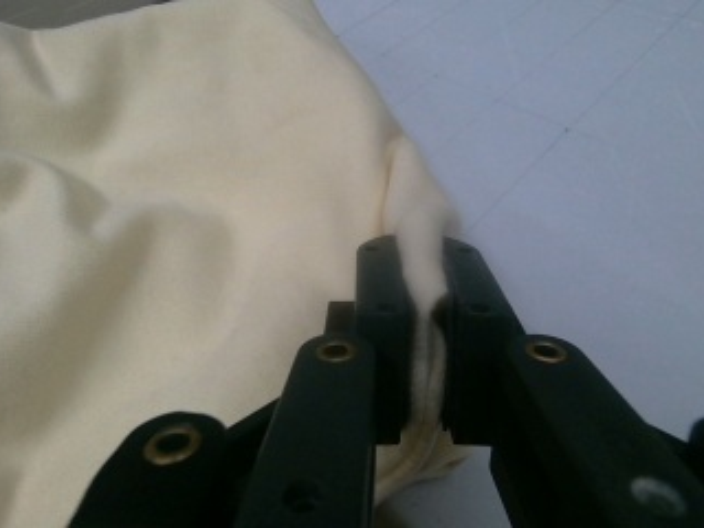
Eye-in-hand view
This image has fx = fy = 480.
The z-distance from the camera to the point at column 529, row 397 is 62mm.
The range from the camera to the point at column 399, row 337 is 78mm.
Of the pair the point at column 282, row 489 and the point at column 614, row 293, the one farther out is the point at column 614, row 293.
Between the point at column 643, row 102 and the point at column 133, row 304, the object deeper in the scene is the point at column 643, row 102.
